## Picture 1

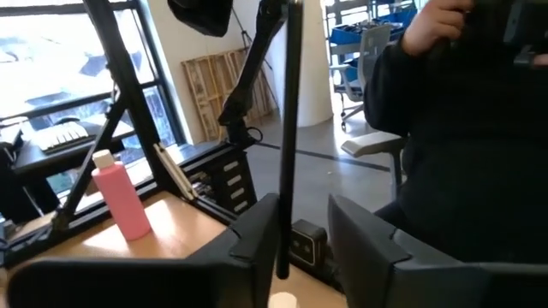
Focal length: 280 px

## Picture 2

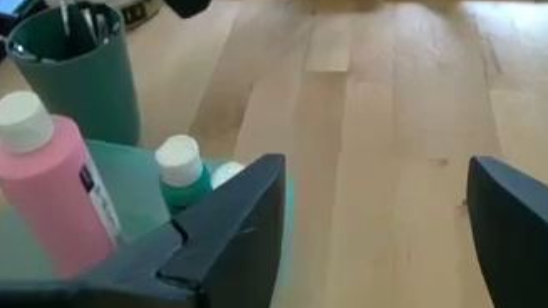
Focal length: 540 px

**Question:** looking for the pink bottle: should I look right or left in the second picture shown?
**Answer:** Left

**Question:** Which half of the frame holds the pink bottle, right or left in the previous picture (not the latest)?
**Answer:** Left

